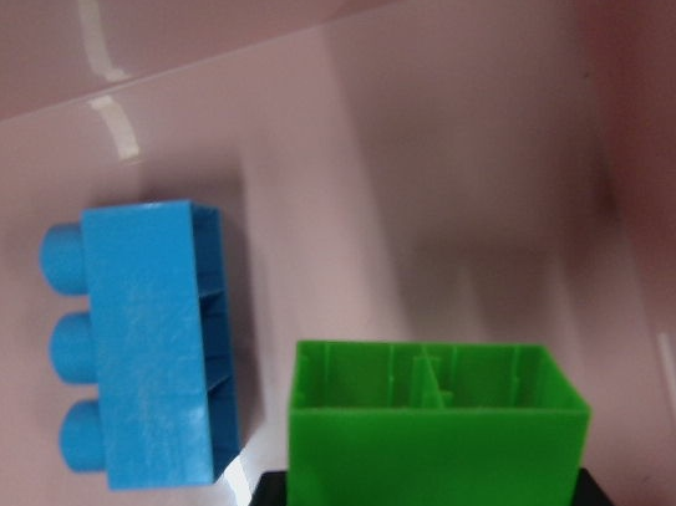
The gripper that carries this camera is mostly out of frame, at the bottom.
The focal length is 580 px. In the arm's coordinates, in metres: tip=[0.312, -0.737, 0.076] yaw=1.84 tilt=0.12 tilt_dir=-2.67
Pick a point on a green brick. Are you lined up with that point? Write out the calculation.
Green brick: pixel (433, 454)
Going straight down, the gripper lands at: (422, 495)
Error right in the image: about 0.002 m
Error up in the image: about 0.021 m
Image right, in the arm's axes = (cos(yaw), sin(yaw)) = (cos(1.84), sin(1.84)) = (-0.266, 0.964)
Image up, in the arm's axes = (-sin(yaw), cos(yaw)) = (-0.964, -0.266)
Move = error right * image right + error up * image up = 0.002 * (-0.266, 0.964) + 0.021 * (-0.964, -0.266) = (-0.021, -0.004) m
Goal = tip + move = (0.312, -0.737) + (-0.021, -0.004) = (0.291, -0.741) m
Distance to move = sqrt((-0.021)^2 + (-0.004)^2) = 0.021 m
Lined up (within 0.02 m)? 0.021 >= 0.02, so no
